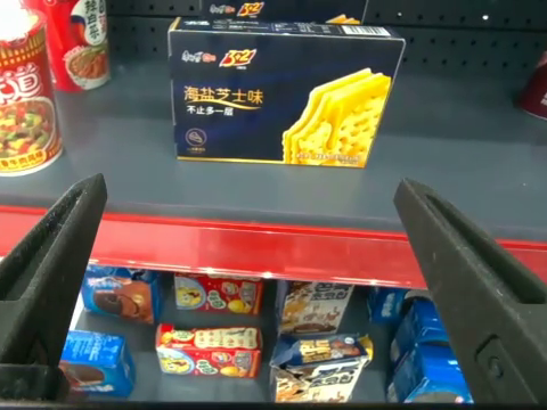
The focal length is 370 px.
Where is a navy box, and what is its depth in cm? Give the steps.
Location: (284, 91)
Opposite edges: (284, 163), (286, 23)
Size in pixels = sqrt((286 - 284)**2 + (163 - 23)**2) = 140 px
Real size ~ 10.0 cm
Depth = focal length * real size / size in pixels = 370 * 10.0 / 140 = 26.4 cm
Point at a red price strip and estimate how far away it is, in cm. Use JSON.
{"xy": [233, 242], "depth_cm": 25.4}
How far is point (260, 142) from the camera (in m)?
0.28
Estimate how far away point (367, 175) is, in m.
0.29
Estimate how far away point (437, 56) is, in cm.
44.1
